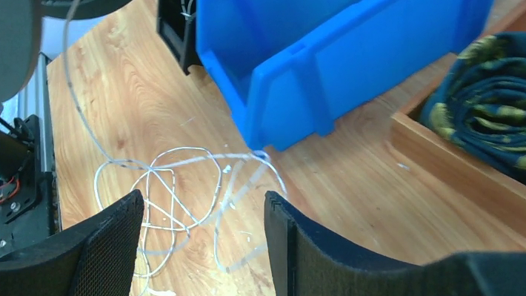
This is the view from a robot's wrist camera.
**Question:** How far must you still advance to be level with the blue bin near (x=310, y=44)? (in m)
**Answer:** About 0.112 m, forward only.

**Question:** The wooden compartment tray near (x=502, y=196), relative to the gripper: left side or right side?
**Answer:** It's right for the wooden compartment tray near (x=502, y=196).

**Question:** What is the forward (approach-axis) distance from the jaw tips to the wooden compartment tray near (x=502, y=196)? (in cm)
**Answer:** Looks like 2.4 cm.

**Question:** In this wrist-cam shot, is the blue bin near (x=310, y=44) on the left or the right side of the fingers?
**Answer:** Easy: right.

